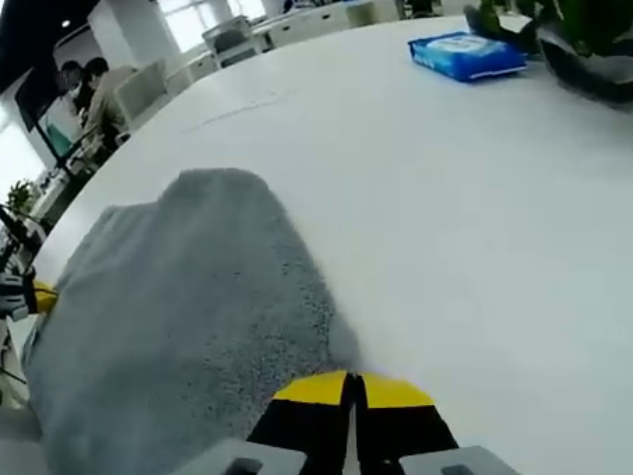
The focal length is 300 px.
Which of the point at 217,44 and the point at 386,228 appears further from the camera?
the point at 217,44

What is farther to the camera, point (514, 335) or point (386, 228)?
point (386, 228)

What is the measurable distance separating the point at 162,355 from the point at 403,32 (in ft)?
2.64

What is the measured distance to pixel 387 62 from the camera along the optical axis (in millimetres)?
436

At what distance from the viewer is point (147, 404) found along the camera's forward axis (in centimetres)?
13.9

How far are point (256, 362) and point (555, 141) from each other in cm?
28.4

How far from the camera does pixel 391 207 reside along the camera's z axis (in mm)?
201

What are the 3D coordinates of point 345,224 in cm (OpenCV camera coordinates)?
(2.1, -0.9, 20.5)

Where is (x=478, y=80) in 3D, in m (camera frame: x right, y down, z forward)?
(0.203, -0.204, 0.297)

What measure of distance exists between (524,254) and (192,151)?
0.47m

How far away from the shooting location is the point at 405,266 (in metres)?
0.17

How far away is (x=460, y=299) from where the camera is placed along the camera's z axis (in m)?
0.14

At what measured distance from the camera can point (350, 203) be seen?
219 millimetres

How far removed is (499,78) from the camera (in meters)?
0.29

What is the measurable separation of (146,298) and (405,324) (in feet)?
0.60

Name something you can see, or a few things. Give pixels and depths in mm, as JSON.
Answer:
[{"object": "towel", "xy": [169, 310], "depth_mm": 178}, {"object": "blue packet", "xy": [464, 55], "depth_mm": 284}]

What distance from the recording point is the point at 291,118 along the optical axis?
37.6 centimetres

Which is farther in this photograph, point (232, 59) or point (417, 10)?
point (417, 10)
